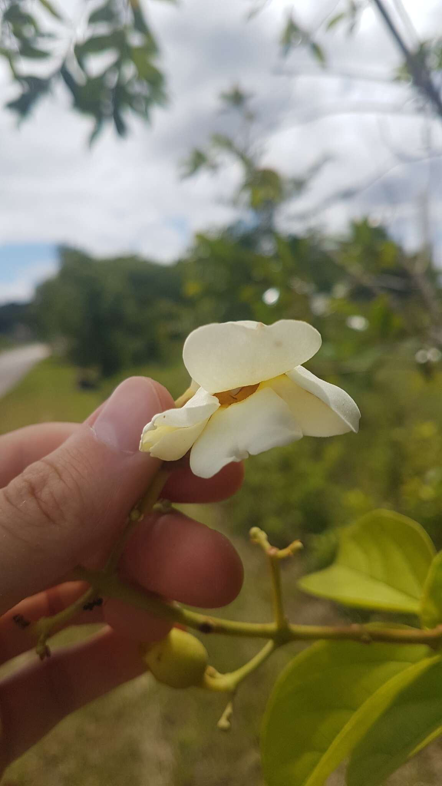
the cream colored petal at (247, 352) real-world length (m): 0.023
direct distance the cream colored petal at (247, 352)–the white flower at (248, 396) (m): 0.011
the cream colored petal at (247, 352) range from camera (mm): 94
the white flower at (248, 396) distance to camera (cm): 10.2
